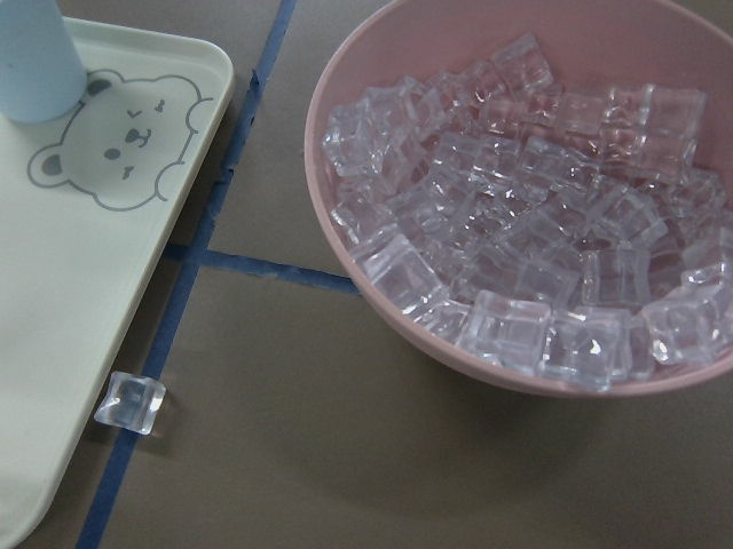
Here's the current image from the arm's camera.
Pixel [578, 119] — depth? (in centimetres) 26.8
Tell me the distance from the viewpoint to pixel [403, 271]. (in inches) 7.7
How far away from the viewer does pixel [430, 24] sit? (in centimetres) 24.4
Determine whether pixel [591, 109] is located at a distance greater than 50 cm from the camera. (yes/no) No.
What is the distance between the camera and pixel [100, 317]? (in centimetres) 27.7
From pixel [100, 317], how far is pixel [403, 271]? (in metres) 0.174
